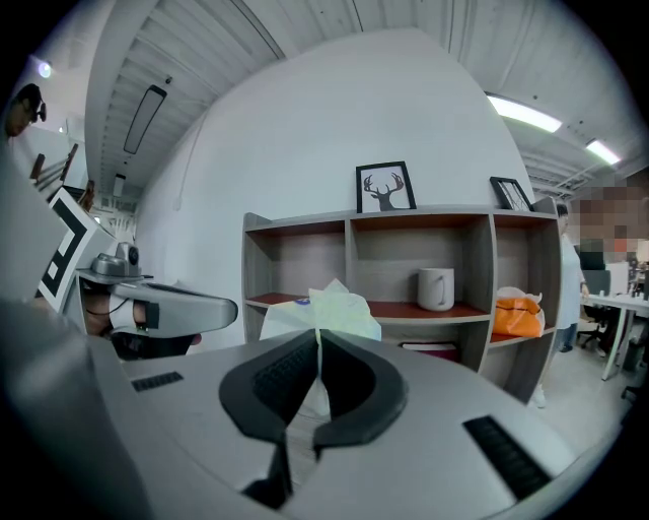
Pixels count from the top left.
which nearer the point at x=414, y=236 or the pack located at x=319, y=310: pack located at x=319, y=310
the point at x=412, y=300 distance from viewpoint (cm): 38.0
depth of the point at x=187, y=238 (cm): 81.5
direct distance the point at x=412, y=300–the pack located at x=319, y=310 (cm): 36.4
camera-to-point at x=391, y=261 distance (cm): 40.6
